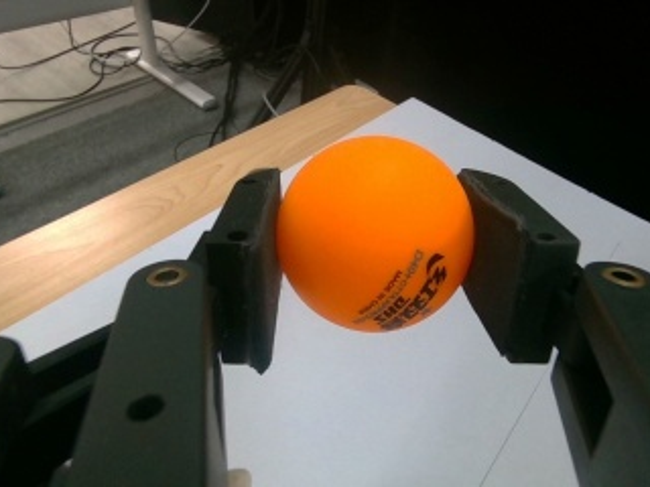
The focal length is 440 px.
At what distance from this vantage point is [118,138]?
157.8 cm

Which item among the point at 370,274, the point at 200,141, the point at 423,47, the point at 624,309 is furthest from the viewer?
the point at 200,141

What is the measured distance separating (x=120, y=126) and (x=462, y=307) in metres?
1.60

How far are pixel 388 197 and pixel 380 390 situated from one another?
0.24 metres

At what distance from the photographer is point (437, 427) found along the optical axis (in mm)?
292

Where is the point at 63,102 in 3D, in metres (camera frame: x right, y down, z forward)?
(-0.987, -0.535, 1.695)

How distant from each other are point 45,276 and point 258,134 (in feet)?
0.91

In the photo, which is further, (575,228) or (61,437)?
(575,228)

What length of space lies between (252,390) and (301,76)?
1.50 m

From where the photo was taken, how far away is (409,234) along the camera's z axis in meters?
0.09

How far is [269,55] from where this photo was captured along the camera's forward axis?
1841 mm

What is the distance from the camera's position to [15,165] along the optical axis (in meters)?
1.43

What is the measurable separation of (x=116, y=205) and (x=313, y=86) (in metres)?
1.29

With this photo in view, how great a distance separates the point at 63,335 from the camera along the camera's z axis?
12.31 inches

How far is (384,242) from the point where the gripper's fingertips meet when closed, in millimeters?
18

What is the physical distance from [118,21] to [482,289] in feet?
8.52

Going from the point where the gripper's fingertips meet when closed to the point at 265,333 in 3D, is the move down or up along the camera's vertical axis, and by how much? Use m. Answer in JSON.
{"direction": "down", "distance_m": 0.023}

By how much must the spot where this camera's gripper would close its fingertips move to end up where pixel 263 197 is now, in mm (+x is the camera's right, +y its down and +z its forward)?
(-22, -6, -8)

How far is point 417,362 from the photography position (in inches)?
12.78

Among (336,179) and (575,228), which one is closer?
(336,179)

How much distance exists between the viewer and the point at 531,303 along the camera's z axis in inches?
3.29

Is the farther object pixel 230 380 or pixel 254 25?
pixel 254 25

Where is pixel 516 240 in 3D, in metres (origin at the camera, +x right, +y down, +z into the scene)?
(0.037, -0.001, 0.083)

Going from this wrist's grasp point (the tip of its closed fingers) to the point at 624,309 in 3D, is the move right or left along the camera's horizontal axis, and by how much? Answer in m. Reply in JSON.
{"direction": "right", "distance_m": 0.038}

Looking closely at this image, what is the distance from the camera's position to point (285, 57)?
1834 millimetres

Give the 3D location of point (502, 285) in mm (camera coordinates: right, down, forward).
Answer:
(36, 9, 89)

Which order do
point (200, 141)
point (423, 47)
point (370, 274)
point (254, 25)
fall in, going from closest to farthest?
point (370, 274) → point (423, 47) → point (200, 141) → point (254, 25)
